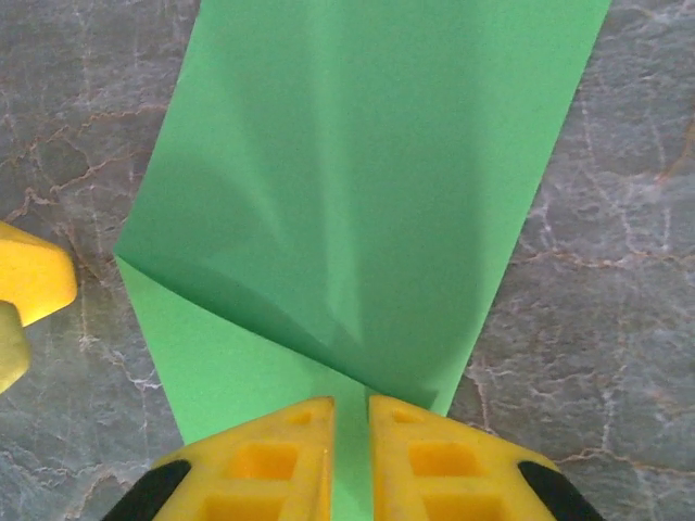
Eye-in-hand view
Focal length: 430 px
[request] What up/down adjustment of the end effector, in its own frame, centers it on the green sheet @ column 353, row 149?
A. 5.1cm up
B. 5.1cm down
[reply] A.
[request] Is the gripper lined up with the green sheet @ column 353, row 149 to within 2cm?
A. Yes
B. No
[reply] B.
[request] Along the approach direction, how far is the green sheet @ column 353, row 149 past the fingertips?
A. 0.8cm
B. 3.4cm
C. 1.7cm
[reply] B.
